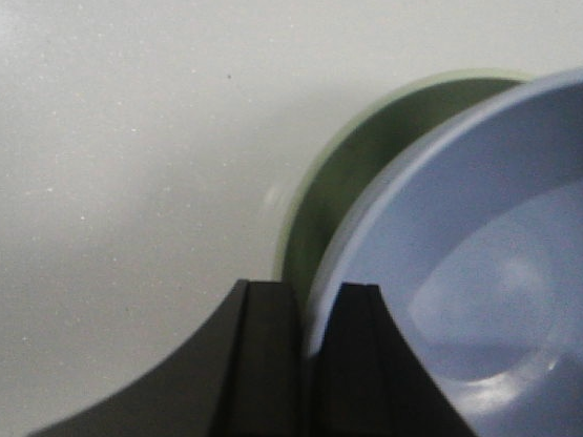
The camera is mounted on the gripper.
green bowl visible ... yes
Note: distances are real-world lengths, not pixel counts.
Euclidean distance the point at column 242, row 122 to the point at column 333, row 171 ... 0.04 metres
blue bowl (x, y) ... column 498, row 237
